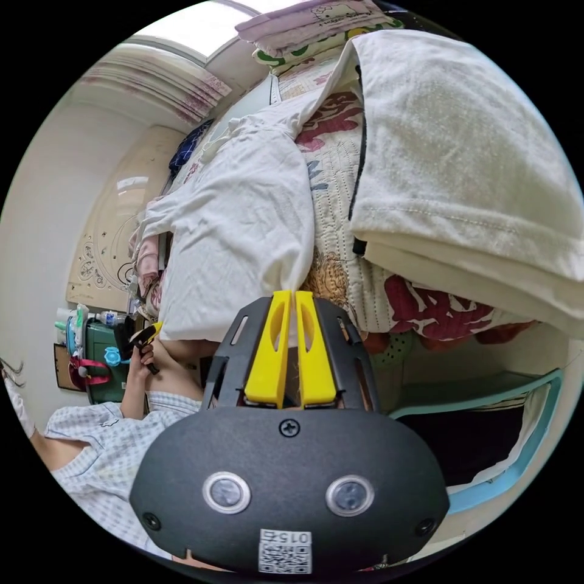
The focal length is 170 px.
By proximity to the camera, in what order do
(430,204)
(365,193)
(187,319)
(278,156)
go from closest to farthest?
(430,204), (365,193), (278,156), (187,319)

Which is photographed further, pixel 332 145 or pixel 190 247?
pixel 190 247

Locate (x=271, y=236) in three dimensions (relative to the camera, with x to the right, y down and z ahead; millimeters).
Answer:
(-39, -119, 325)

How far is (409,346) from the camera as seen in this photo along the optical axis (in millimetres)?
667

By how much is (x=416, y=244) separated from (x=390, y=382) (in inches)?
34.53

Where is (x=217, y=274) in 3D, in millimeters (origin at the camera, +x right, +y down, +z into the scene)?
(-187, -56, 406)

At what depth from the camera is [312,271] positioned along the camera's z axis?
0.304 metres

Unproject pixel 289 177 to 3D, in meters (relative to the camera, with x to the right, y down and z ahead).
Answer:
(-0.005, -0.267, 0.331)

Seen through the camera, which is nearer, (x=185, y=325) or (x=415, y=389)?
(x=185, y=325)

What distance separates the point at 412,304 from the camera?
21.5cm

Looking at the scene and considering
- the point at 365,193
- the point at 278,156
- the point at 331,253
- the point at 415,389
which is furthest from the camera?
the point at 415,389

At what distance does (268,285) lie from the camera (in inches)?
12.20

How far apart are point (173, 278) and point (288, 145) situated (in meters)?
0.639

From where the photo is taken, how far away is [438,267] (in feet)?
0.404

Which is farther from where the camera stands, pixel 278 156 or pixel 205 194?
pixel 205 194

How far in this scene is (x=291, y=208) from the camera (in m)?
0.311

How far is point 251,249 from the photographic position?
0.342 metres

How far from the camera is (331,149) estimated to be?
0.307 metres

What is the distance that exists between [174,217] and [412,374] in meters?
1.494

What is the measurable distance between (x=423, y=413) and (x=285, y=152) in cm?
81.9

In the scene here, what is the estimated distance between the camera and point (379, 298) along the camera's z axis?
0.798 feet

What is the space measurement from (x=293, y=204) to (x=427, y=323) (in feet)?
1.045

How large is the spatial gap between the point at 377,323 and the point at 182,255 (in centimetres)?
68.4
